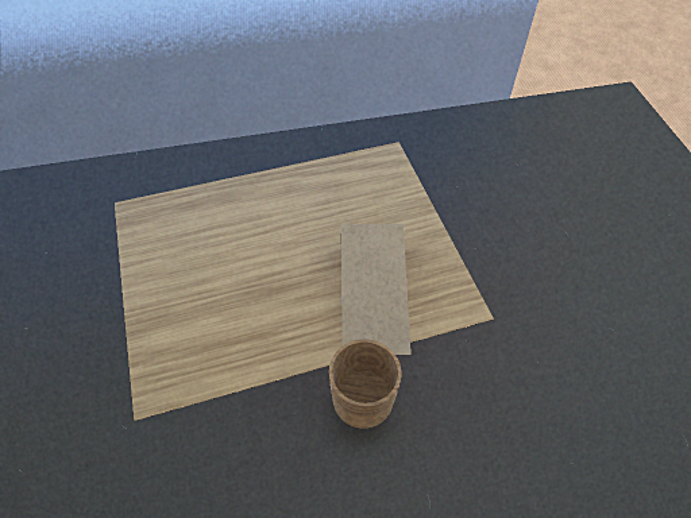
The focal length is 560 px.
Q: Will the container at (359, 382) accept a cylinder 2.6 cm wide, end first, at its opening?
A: yes
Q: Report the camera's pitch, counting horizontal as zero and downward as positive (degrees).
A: 54 degrees
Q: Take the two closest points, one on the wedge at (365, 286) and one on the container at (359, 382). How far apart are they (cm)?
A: 1.4 cm
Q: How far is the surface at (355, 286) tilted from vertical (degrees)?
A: 76 degrees
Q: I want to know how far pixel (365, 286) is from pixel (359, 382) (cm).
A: 8.6 cm
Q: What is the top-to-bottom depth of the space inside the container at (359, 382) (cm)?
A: 4.6 cm
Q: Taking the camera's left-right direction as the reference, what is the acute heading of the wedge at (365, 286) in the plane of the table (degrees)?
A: 89 degrees
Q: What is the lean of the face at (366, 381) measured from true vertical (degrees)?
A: 90 degrees
